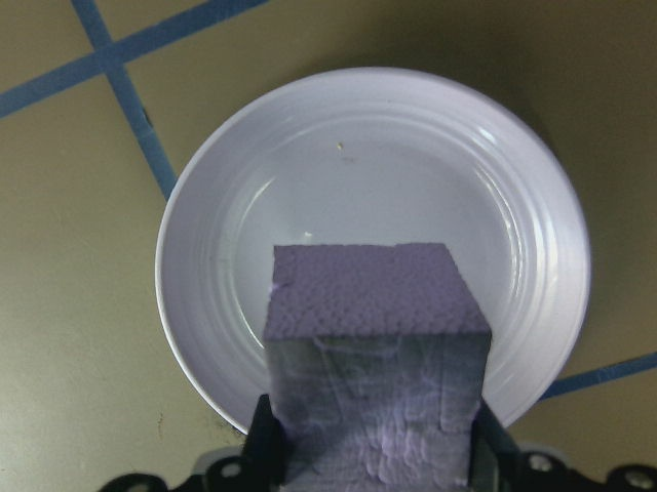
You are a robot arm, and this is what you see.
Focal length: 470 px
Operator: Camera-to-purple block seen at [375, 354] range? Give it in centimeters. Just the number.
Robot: 11.9
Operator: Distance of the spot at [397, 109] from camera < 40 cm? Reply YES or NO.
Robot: YES
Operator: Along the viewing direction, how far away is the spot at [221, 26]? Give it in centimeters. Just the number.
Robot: 21.2
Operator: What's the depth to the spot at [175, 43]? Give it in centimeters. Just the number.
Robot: 21.5
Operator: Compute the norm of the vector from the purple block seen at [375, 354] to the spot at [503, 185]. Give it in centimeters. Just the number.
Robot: 13.6
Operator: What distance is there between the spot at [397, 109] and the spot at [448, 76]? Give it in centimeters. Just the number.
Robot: 2.9
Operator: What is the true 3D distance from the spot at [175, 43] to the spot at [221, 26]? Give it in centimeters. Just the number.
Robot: 2.3
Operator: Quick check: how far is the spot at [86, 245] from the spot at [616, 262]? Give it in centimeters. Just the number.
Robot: 27.1
